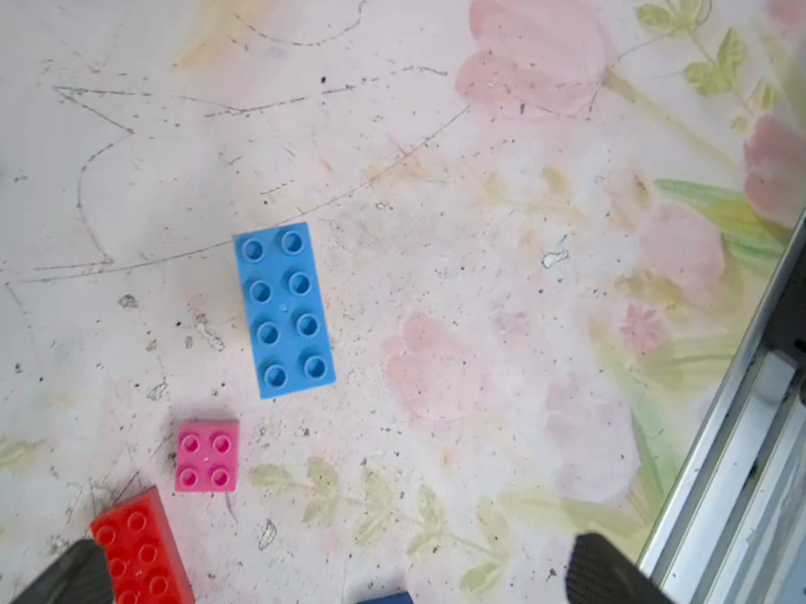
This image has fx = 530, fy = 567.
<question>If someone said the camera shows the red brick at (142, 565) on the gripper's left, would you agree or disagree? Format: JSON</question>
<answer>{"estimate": "agree"}</answer>
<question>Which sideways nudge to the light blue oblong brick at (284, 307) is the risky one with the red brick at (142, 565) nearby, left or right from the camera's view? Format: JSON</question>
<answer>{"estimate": "left"}</answer>
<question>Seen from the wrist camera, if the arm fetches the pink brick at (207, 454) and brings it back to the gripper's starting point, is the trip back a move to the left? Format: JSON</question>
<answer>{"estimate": "no"}</answer>
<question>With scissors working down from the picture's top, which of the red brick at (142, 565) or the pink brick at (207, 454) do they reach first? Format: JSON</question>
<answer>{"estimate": "the pink brick"}</answer>
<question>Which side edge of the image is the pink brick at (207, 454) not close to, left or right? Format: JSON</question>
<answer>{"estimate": "right"}</answer>
